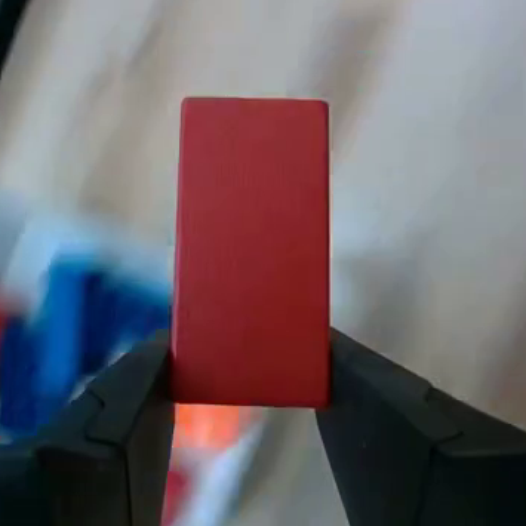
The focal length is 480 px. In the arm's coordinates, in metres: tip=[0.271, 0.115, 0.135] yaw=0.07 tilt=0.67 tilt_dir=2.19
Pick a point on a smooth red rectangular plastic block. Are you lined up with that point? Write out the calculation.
Smooth red rectangular plastic block: at (252, 251)
Going straight down, the gripper lands at: (240, 351)
Error right in the picture ≈ 0.010 m
Error up in the picture ≈ 0.017 m
Picture right, in the arm's axes = (cos(yaw), sin(yaw)) = (cos(0.07), sin(0.07)) = (0.998, 0.070)
Picture up, in the arm's axes = (-sin(yaw), cos(yaw)) = (-0.070, 0.998)
Move = error right · picture right + error up · picture up = 0.010 · (0.998, 0.070) + 0.017 · (-0.070, 0.998) = (0.009, 0.018) m
New position = tip + move = (0.271, 0.115) + (0.009, 0.018) = (0.280, 0.133) m
Distance to move = √(0.009² + 0.018²) = 0.02012 m
Lined up (within 0.02 m)? 0.02012 ≥ 0.02, so no
